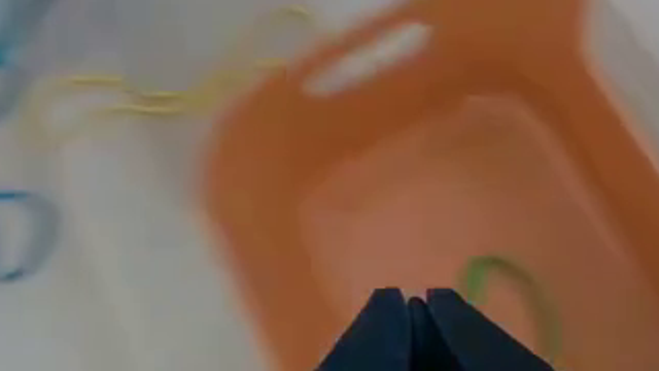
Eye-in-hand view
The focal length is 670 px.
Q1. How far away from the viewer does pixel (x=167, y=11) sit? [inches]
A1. 12.8 inches

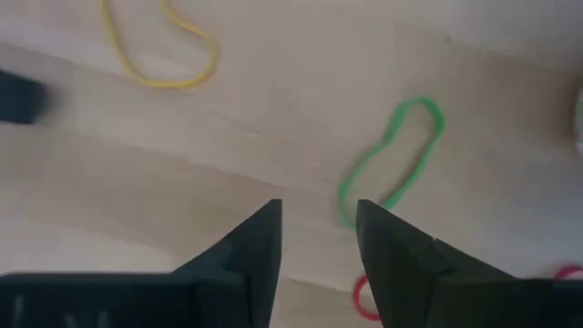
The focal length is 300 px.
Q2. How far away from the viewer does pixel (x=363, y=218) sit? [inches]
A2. 3.8 inches

